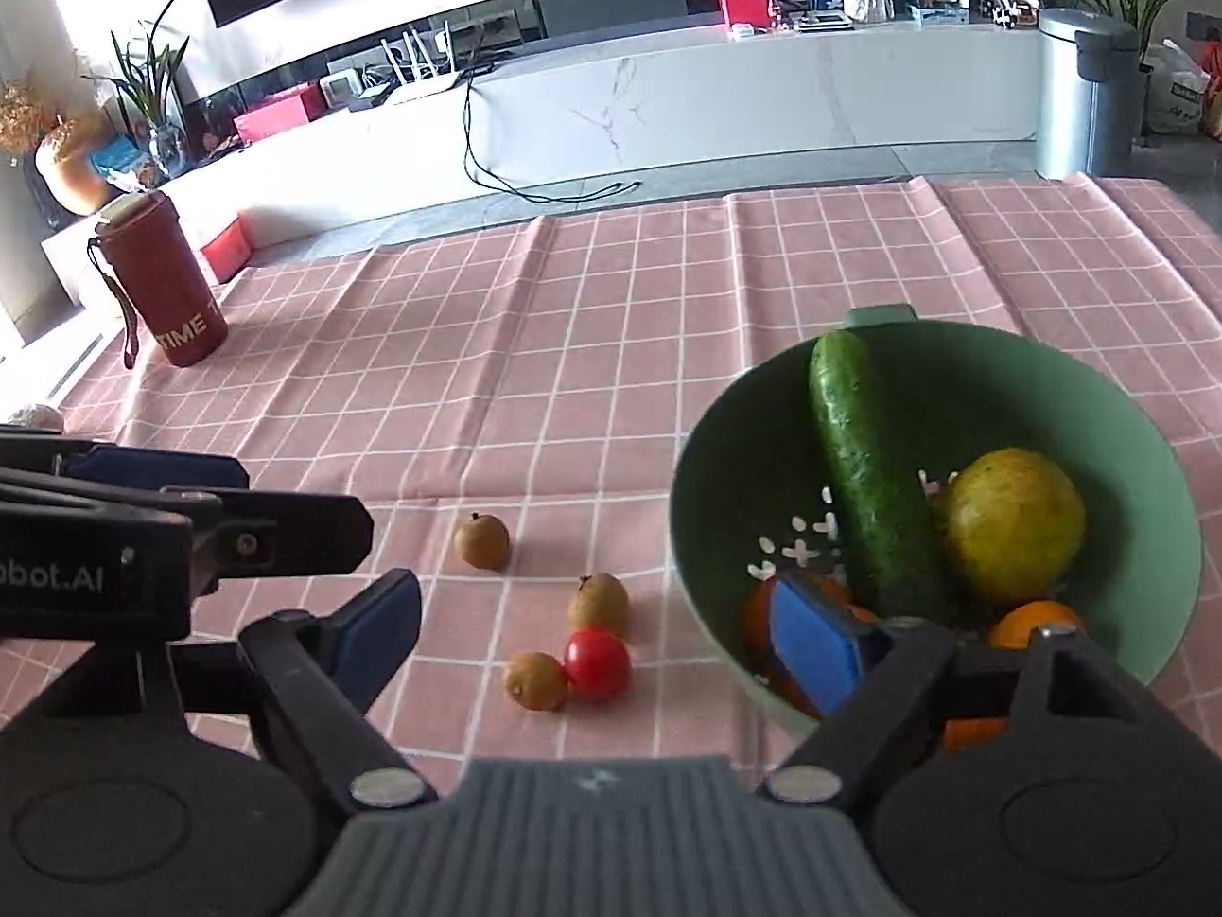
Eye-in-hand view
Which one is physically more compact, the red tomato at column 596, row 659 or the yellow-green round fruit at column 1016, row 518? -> The red tomato.
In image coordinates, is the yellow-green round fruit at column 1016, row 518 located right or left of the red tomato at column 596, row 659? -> Right.
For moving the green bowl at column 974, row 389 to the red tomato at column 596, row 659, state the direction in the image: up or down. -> Down.
